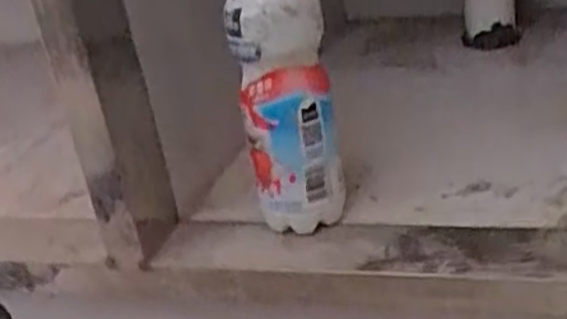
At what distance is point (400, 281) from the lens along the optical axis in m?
0.507

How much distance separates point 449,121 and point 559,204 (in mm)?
401

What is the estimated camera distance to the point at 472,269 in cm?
49.0

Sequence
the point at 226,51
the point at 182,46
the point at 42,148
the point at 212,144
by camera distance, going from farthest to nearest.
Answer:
the point at 42,148 → the point at 212,144 → the point at 182,46 → the point at 226,51

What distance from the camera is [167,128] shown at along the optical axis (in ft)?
2.255

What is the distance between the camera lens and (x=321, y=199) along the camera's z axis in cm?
55.5

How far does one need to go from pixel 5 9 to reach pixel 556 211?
807mm

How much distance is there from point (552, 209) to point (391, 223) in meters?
0.103

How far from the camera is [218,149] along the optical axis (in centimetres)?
65.4

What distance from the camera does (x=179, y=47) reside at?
0.599 meters

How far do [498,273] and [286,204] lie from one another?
144 millimetres

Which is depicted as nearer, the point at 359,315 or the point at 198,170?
the point at 359,315

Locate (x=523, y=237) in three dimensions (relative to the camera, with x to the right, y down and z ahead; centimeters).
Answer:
(14.7, 4.8, 51.5)

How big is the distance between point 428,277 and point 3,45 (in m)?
0.817

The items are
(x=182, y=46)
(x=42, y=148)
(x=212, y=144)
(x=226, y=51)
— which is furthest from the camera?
(x=42, y=148)

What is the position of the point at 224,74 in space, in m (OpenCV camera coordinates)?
(-0.039, -0.056, 0.563)

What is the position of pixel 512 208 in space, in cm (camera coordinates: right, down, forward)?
(15.3, 3.3, 56.3)

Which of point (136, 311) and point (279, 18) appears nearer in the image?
point (279, 18)

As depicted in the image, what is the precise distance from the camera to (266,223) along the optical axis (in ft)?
1.891

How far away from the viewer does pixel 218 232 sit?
0.593 meters

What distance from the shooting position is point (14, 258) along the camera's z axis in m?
0.608

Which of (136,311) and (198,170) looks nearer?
(136,311)

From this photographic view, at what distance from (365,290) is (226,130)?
0.173 metres
